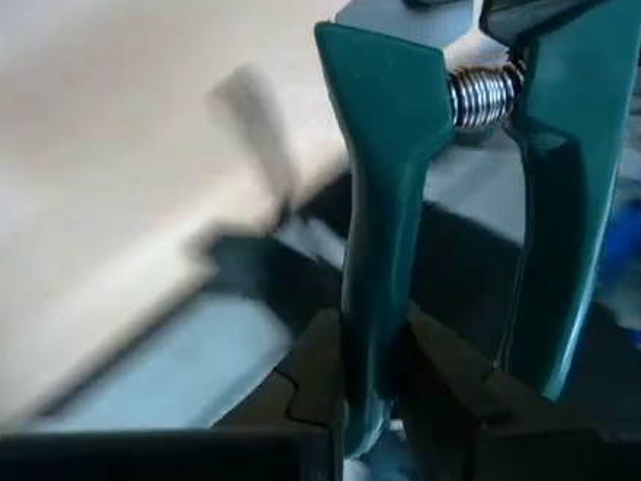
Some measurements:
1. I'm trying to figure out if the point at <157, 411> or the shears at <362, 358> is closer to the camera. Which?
That's the shears at <362, 358>.
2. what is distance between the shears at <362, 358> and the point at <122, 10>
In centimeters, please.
Around 14.4 cm.
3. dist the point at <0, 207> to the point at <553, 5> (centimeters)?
~17.8 cm
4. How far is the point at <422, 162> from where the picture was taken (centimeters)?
That's 7.9 cm.
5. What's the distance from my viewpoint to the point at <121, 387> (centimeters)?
Close to 25.7 cm.
